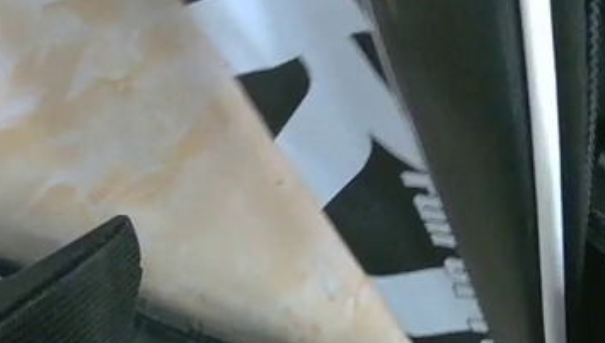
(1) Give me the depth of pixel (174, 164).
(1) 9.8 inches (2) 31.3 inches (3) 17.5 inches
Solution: (1) 9.8 inches
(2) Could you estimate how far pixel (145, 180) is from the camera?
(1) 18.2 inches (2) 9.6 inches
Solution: (2) 9.6 inches
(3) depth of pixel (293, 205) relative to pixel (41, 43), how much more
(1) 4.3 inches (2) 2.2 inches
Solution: (2) 2.2 inches
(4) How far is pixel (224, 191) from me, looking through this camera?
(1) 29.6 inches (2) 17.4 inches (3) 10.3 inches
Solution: (3) 10.3 inches
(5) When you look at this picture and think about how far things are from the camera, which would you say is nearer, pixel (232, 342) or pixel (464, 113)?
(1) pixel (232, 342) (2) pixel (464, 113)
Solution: (2) pixel (464, 113)
